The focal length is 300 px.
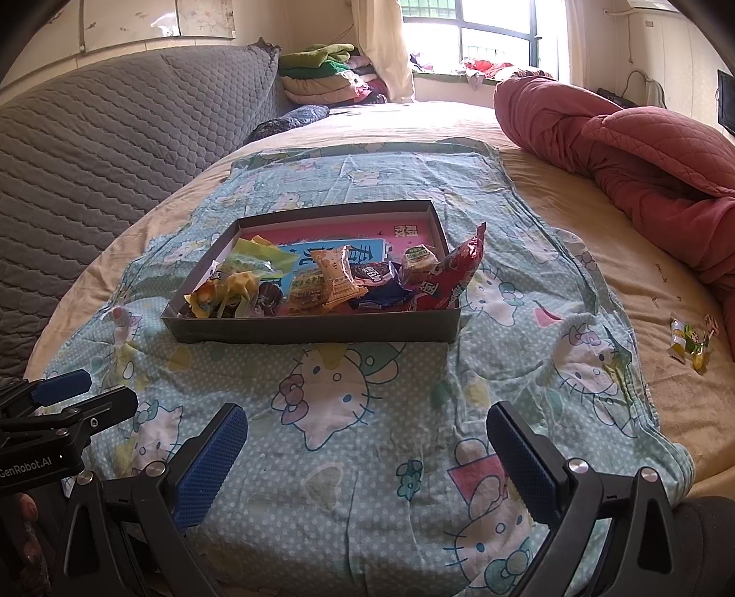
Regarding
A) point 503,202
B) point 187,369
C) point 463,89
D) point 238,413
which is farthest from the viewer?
point 463,89

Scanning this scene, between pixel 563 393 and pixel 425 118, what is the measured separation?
1.19 m

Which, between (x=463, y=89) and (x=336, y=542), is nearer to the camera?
(x=336, y=542)

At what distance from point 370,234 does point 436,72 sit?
9.155ft

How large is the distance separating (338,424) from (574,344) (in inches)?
8.75

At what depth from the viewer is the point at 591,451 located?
0.15m

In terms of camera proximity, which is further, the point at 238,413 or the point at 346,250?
the point at 346,250

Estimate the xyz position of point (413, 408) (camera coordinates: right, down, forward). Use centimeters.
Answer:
(3.4, 7.9, 20.0)

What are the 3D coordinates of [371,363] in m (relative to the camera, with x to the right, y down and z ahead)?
(0.003, 0.053, 0.234)

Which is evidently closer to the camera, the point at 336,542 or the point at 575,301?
the point at 336,542

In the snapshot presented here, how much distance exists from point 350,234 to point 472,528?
356mm

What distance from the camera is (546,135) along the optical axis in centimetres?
56.5

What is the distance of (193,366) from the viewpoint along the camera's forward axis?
247 millimetres

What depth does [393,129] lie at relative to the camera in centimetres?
89.1

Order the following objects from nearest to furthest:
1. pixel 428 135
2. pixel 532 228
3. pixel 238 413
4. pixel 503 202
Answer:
pixel 238 413 → pixel 532 228 → pixel 503 202 → pixel 428 135

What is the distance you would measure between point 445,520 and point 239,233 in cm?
45.1

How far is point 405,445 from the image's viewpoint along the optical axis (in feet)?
0.58

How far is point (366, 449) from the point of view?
7.01 inches

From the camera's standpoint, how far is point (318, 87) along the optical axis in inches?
59.33

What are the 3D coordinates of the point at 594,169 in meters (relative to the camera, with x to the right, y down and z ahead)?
(0.570, -0.341, 0.527)

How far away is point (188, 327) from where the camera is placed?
260 mm

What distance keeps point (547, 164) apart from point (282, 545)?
89.6cm

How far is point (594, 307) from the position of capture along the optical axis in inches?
10.41
